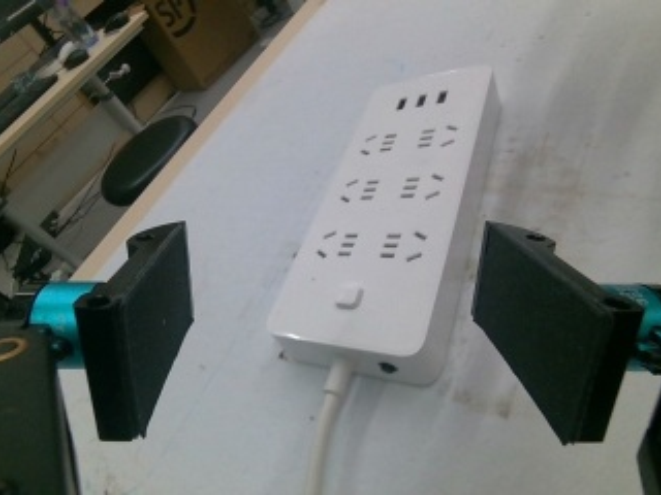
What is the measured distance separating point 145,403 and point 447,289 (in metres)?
0.166

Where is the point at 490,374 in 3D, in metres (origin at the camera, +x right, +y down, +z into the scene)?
(0.071, 0.057, 0.205)

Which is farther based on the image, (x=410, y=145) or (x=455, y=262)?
(x=410, y=145)

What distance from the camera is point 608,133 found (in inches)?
10.46

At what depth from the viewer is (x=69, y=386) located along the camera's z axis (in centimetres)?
31.6

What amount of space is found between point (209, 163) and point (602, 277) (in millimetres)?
351

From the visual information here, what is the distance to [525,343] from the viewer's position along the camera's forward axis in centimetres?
9.5

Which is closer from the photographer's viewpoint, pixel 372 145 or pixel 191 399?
pixel 191 399

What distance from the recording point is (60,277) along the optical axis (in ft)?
5.579

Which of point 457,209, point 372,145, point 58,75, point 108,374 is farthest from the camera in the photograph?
point 58,75

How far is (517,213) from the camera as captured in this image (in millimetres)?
255

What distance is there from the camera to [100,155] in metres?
1.751

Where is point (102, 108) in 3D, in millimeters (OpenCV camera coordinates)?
(-909, -556, 1710)

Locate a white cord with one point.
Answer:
[327, 434]

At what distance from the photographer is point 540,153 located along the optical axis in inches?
10.89

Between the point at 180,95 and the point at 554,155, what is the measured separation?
2.640m

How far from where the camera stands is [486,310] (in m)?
0.121

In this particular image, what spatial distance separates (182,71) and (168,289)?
262.3 centimetres
